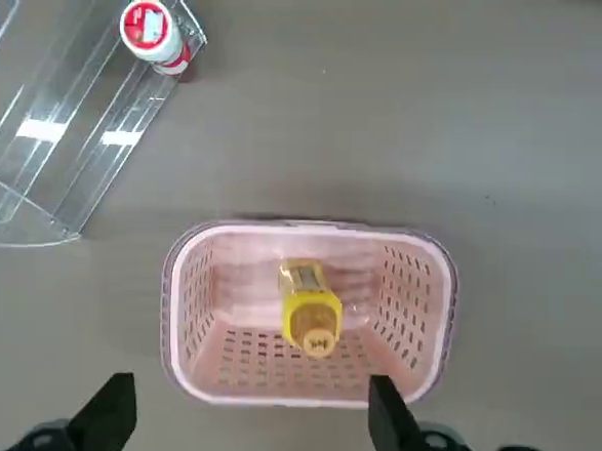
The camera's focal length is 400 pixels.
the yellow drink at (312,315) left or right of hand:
right
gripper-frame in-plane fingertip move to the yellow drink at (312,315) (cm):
right 4.0; down 4.1
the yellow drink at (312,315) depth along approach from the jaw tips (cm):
23.0
